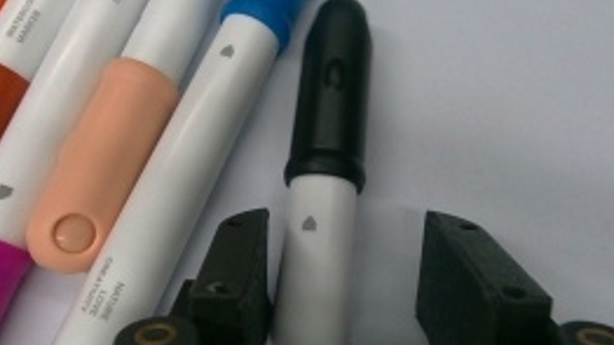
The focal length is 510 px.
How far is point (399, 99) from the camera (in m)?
0.127
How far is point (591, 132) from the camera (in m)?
0.124
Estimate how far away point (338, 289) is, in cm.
9.0
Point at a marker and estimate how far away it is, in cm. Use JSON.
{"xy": [144, 242], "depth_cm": 10.6}
